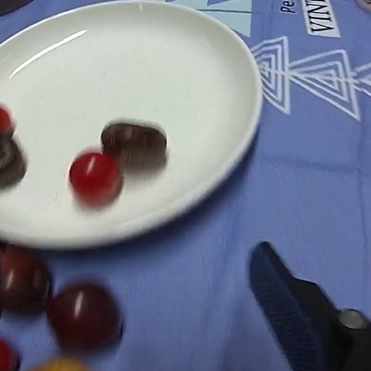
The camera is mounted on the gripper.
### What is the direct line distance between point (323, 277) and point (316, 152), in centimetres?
9 cm

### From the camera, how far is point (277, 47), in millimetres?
315 mm

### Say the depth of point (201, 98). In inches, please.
11 in

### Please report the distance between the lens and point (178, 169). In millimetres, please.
236 mm

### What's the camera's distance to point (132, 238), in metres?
0.22 m

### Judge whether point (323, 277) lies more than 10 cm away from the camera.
Yes

